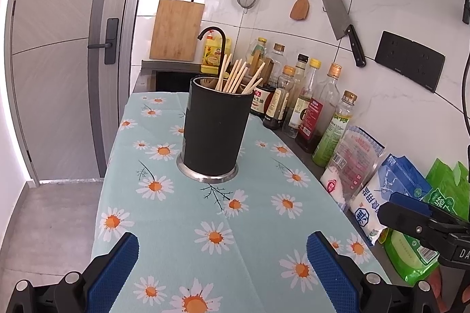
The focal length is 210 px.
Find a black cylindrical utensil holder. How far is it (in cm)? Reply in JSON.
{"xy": [216, 116], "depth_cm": 30.4}
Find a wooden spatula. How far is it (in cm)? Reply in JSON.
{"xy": [299, 12], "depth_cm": 53.8}
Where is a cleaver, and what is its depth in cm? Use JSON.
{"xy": [341, 22], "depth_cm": 39.6}
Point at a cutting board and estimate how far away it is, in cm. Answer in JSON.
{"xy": [176, 28], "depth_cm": 91.6}
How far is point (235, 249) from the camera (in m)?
0.28
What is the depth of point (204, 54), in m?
1.03
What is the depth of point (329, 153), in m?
0.48
